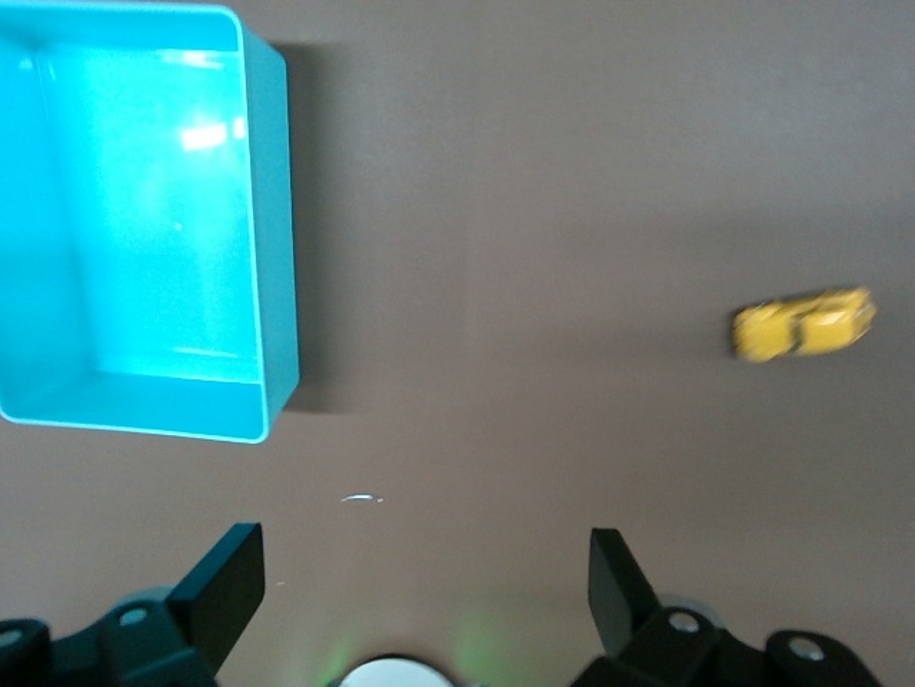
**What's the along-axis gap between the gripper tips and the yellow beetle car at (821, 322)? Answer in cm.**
30.7 cm

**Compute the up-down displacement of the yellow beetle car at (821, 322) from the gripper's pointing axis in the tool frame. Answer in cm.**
Up by 5.8 cm

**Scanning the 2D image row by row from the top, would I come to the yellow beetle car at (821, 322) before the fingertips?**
Yes

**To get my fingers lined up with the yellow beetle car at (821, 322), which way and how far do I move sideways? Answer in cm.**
Right by 31.3 cm

